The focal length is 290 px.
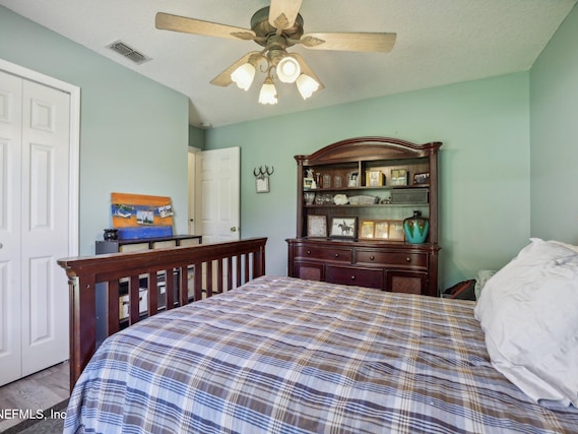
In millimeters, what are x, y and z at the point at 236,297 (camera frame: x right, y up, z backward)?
(-294, -442, -1583)

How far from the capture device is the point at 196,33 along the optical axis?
1.59 metres

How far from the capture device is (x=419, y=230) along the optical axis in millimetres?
2964

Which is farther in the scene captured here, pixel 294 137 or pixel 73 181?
pixel 294 137

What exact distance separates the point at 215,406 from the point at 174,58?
2693mm

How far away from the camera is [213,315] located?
130cm

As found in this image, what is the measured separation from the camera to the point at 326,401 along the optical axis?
0.78 metres

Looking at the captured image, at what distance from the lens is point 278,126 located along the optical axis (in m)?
3.95

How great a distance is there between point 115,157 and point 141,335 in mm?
2099

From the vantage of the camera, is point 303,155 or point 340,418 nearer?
point 340,418

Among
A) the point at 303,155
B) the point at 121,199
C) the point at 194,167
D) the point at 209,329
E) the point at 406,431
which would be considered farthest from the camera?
the point at 194,167

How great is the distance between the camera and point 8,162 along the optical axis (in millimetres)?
1927

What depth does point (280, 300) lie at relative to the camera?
61.1 inches

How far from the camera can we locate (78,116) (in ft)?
7.60

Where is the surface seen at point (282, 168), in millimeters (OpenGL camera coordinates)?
(-91, 663, -3929)

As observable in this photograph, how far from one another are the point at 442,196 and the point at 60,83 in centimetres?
364

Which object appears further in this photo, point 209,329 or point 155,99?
point 155,99

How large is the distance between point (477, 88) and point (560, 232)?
1615 millimetres

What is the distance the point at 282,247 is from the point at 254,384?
10.1ft

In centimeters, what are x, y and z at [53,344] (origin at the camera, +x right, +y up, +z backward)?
(-184, -99, -219)

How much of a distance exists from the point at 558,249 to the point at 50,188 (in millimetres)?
3036

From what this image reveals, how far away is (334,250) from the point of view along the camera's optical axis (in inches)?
124

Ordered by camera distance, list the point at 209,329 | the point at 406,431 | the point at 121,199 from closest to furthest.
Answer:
the point at 406,431, the point at 209,329, the point at 121,199
